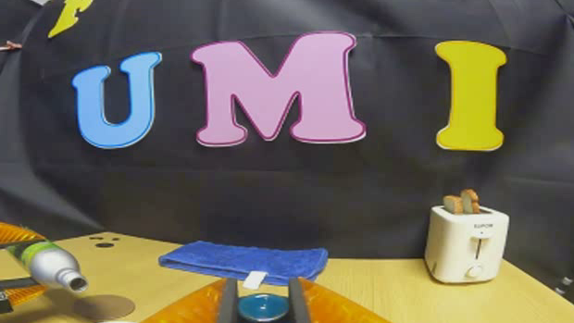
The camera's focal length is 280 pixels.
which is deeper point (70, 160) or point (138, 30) Point (70, 160).
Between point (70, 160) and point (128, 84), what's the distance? 35.7 cm.
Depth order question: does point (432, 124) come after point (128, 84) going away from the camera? No.
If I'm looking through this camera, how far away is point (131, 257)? 53.6 cm.
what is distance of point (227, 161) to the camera 59.3 cm.
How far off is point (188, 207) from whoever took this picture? 63.2 cm.
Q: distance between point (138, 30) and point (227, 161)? 48.6 cm.
